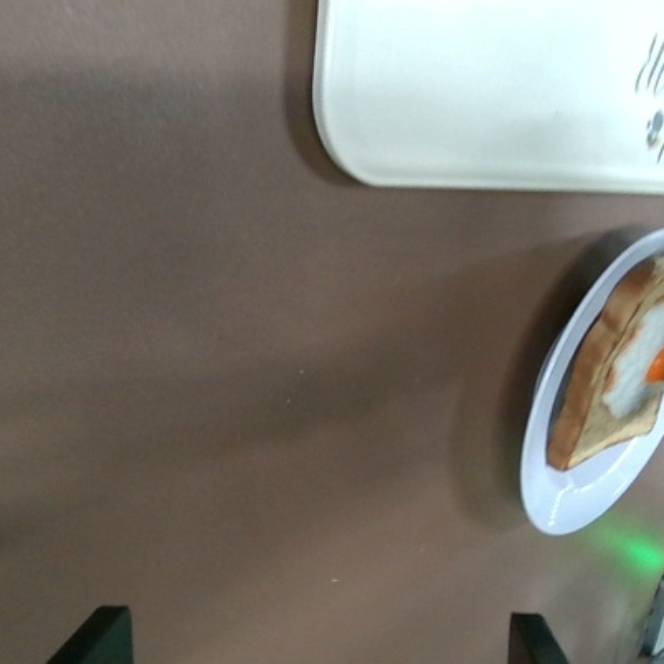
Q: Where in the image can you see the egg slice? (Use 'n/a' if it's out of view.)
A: <638, 357>
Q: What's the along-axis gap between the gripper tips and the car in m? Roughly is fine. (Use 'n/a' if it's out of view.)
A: n/a
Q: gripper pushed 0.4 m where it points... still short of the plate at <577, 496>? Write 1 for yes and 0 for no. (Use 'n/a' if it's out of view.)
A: 0
